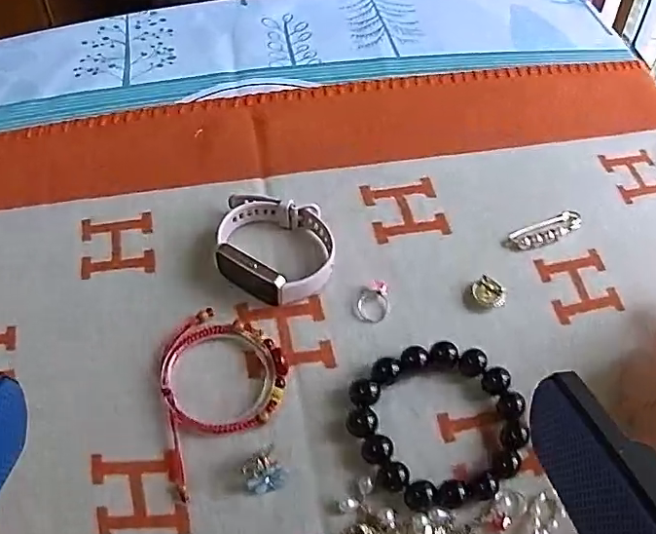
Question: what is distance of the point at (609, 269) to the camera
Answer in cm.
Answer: Approx. 34.2 cm

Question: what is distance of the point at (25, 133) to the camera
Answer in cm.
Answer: Approx. 38.9 cm

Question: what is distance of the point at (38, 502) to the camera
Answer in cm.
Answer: Approx. 26.0 cm

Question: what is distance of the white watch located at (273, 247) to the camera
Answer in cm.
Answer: Approx. 34.5 cm

